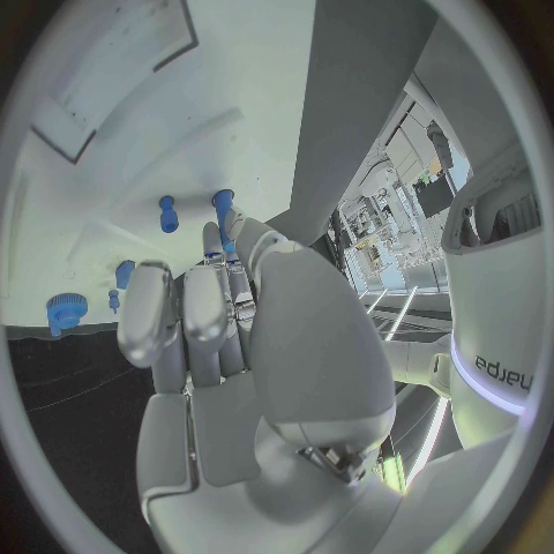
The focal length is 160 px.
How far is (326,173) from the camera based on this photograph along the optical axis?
20.3cm

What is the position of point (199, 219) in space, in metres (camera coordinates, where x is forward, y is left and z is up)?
(0.145, 0.074, 0.046)

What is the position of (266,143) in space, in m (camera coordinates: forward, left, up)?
(0.111, 0.005, 0.088)

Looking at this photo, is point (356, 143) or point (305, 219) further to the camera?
point (305, 219)

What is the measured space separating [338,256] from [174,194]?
2.146ft

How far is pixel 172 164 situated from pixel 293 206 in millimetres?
198

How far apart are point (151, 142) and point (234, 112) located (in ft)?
0.17

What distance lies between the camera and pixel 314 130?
0.400 feet

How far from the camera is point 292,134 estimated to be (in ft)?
0.38

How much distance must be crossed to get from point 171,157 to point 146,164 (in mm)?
17

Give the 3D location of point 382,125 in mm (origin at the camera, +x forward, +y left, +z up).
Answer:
(143, -152, 166)

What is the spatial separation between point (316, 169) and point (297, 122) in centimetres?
8.6

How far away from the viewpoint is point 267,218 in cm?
23.4

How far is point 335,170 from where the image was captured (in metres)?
0.21

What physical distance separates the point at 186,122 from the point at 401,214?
327.7 centimetres

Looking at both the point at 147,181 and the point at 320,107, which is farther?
the point at 320,107

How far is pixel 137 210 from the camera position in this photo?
8.8 centimetres

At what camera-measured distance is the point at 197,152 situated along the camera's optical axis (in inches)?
3.35

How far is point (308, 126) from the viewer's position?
114 mm

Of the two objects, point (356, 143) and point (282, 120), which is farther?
point (356, 143)

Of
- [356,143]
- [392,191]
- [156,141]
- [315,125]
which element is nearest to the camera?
[156,141]

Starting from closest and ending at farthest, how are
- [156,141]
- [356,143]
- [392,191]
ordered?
[156,141] < [356,143] < [392,191]

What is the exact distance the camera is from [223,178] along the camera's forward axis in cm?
11.9
